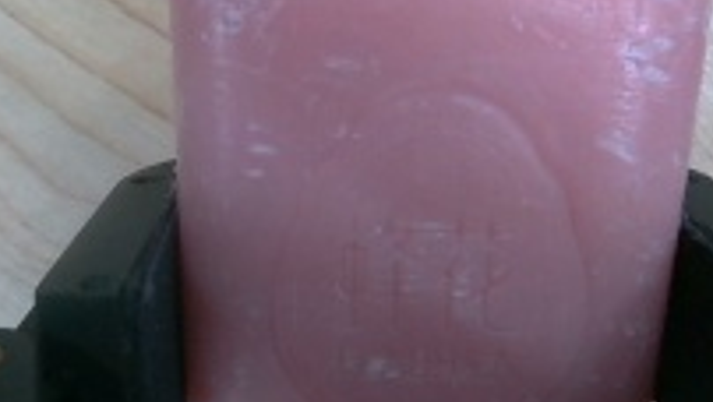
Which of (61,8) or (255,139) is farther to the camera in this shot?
(61,8)

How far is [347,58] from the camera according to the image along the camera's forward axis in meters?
0.067

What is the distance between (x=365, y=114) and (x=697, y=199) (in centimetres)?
4.3

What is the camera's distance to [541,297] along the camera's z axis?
73 millimetres

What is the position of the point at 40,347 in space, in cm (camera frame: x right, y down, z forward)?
(-2.8, 1.3, 6.9)

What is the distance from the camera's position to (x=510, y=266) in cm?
7.2

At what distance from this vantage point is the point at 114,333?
6.8 cm

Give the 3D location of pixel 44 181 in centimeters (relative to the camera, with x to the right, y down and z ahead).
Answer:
(-4.9, -0.3, 12.2)

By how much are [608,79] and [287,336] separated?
3.8 cm

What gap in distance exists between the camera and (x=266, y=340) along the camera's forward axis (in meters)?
0.076

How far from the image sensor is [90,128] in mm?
120

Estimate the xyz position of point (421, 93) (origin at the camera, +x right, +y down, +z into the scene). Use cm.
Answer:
(0.6, -1.0, 6.8)

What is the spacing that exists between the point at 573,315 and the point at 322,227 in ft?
0.083

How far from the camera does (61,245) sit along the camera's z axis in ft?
0.409

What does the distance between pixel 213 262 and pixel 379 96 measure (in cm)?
2.3

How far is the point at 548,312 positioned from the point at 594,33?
26 mm

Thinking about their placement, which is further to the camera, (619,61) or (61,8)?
(61,8)

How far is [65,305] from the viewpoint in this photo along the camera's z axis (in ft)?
0.223

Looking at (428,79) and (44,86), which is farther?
(44,86)

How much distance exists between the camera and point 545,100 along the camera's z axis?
0.067 metres

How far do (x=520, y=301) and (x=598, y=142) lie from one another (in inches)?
0.65
